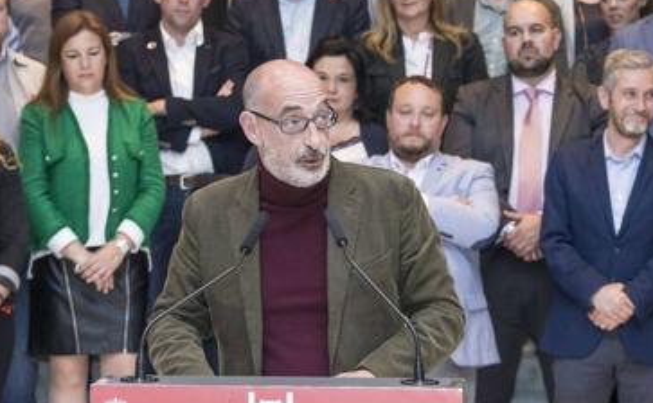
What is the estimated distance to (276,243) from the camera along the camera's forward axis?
404 cm

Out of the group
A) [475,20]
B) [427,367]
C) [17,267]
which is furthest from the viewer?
[475,20]

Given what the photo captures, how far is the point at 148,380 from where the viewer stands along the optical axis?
11.3 ft

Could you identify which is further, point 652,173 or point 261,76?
point 652,173

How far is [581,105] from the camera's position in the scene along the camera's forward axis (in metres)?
7.17

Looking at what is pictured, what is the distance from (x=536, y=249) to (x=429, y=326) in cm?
295

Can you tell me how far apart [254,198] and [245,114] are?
193 millimetres

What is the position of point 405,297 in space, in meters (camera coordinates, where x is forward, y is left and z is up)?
(4.15, -0.17, -0.20)

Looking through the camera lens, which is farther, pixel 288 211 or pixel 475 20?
pixel 475 20

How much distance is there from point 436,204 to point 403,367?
2.72 metres

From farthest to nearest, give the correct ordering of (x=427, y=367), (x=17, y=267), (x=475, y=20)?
(x=475, y=20), (x=17, y=267), (x=427, y=367)

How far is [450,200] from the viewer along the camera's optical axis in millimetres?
6603

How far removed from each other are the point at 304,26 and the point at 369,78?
1.94ft

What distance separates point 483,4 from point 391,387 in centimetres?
479

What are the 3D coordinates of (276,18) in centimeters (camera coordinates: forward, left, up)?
(793, 20, 74)

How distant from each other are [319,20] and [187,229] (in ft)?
12.5

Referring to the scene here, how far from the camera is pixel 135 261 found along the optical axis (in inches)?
277

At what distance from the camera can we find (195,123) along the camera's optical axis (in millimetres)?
7421

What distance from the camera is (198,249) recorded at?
4.14 m

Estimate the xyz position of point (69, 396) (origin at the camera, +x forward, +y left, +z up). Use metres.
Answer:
(6.97, 0.91, -0.69)

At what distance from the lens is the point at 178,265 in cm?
416

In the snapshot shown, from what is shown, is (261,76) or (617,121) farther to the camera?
(617,121)

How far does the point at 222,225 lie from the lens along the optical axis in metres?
4.10
